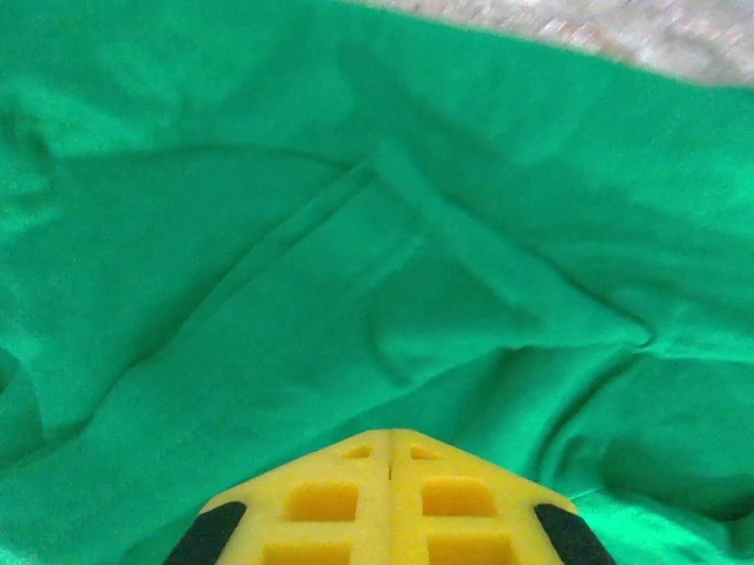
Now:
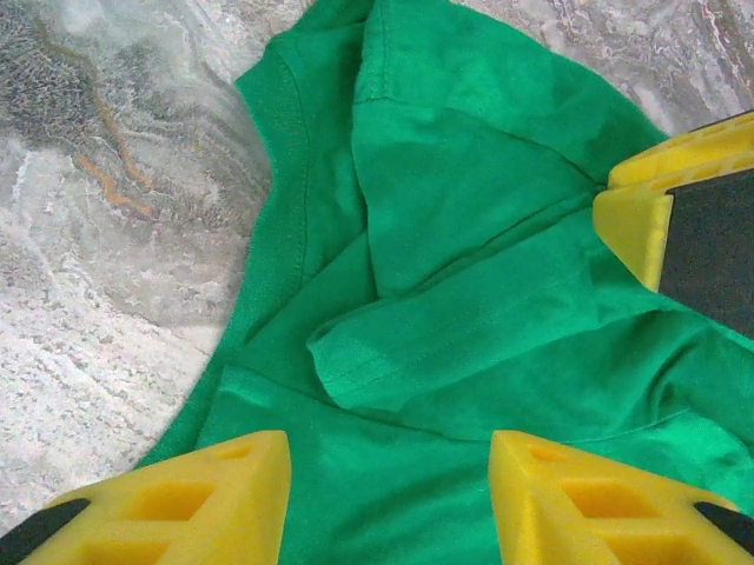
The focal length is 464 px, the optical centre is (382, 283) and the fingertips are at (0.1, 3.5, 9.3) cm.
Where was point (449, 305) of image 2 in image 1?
[111, 448]
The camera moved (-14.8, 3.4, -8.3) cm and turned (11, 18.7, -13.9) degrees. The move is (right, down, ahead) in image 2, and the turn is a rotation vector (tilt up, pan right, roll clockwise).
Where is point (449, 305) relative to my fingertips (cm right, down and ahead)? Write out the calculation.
Same point in image 1: (111, 448)
Lens distortion: small
Without the rotation = (111, 448) rotated by (-11, -18.7, 13.9) degrees = (-266, 509)
Disparity in x = -266 − 449 = -715 px
Pixels from centre = -266 − 382 = -648 px
Depth = (focal length × move right − pixels from centre × move ahead) ÷ disparity = (464 × (-14.8) − (-648) × (-8.3)) ÷ (-715) = (-6867.2 − 5378.4) ÷ (-715) = -12245.6 ÷ (-715) = 17.1 cm
Right of the camera = (x − centre x) × depth ÷ focal length = (449 − 382) × 17.1 ÷ 464 = 2.5 cm
Down from the camera = (y − centre y) × depth ÷ focal length = (305 − 283) × 17.1 ÷ 464 = 0.8 cm
Offset = (right, down, depth) − fingertips = (2.5, 0.8, 17.1) − (0.1, 3.5, 9.3) = (2.4, -2.7, 7.8) cm
Between the fingers? no
